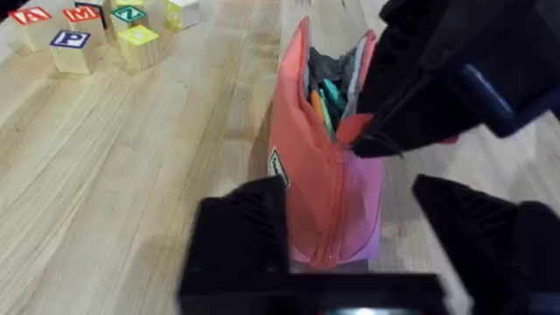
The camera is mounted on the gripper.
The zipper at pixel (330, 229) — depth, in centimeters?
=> 19.3cm
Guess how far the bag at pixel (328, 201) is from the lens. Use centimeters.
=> 18.7cm
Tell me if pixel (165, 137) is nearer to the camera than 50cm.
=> yes
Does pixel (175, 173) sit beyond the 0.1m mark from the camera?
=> yes
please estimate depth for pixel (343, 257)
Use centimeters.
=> 20.7cm
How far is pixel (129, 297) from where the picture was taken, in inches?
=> 7.9in
